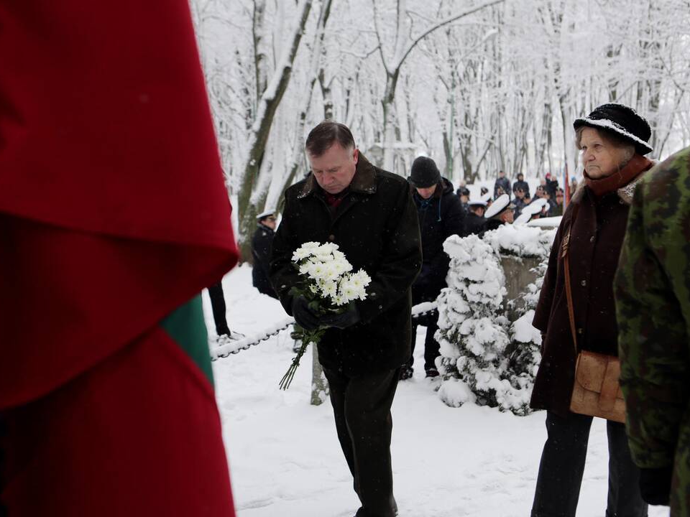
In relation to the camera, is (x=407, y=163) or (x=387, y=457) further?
(x=407, y=163)

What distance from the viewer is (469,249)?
587cm

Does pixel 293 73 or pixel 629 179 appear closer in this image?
pixel 629 179

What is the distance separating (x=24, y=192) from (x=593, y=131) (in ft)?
9.12

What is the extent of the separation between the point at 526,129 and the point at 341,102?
54.3 feet

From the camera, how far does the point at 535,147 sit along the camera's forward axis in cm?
4811

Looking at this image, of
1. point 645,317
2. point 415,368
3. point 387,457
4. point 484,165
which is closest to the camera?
point 645,317

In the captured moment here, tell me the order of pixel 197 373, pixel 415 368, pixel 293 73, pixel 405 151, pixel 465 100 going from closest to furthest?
pixel 197 373 < pixel 415 368 < pixel 293 73 < pixel 405 151 < pixel 465 100

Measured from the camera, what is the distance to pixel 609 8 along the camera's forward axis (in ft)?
62.5

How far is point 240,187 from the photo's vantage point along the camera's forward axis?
49.8ft

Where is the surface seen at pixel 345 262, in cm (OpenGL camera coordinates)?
(0, -2, -340)

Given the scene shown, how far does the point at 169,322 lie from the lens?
96 centimetres

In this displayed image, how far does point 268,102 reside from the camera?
13.3m

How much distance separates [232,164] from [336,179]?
1023 inches

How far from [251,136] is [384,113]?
308cm

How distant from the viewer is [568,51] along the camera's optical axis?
2362 centimetres

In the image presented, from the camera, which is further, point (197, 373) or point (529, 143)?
point (529, 143)

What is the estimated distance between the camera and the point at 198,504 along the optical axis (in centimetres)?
95

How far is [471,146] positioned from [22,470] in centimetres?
4150

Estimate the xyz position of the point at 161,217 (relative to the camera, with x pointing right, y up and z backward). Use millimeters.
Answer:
(-249, 55, -911)

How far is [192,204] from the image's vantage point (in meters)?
0.94

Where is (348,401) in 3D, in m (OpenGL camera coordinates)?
(0.02, -0.75, -3.53)

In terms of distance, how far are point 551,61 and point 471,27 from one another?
4128 mm
